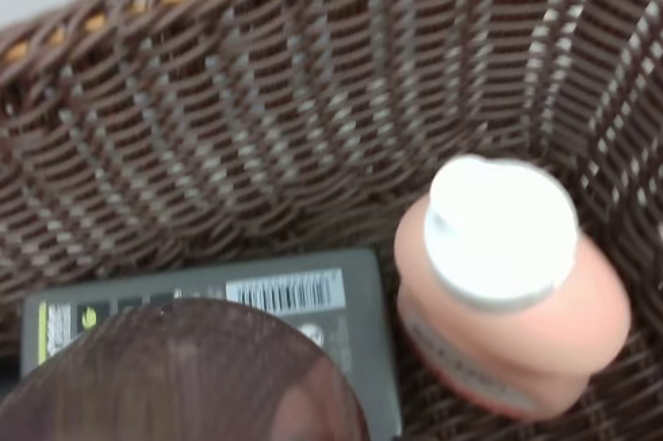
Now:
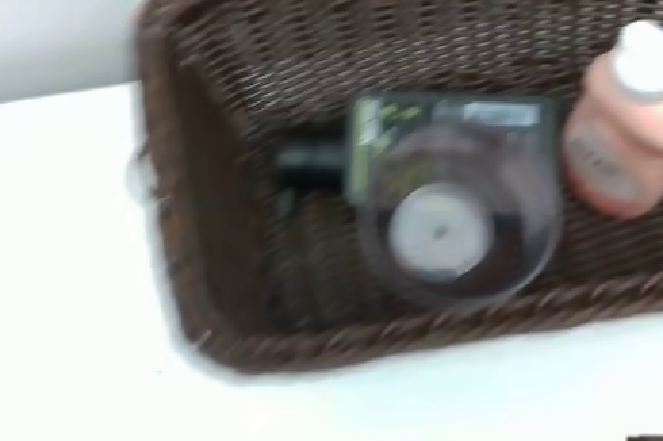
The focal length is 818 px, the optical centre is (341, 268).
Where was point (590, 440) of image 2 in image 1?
out of view
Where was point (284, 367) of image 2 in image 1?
out of view
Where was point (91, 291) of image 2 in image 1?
out of view
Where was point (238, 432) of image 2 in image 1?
out of view
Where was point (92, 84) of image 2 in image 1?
out of view
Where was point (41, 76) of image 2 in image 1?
out of view
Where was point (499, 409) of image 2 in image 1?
out of view
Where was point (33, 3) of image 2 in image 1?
out of view
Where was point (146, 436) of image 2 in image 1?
out of view
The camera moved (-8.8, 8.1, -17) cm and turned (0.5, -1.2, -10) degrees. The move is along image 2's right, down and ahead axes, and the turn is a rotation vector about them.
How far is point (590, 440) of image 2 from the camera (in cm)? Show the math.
Same point in image 1: out of view, so can't triangulate
Depth ≈ 39.9 cm
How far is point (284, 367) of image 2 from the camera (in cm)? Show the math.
Same point in image 1: out of view, so can't triangulate
Depth ≈ 31.5 cm
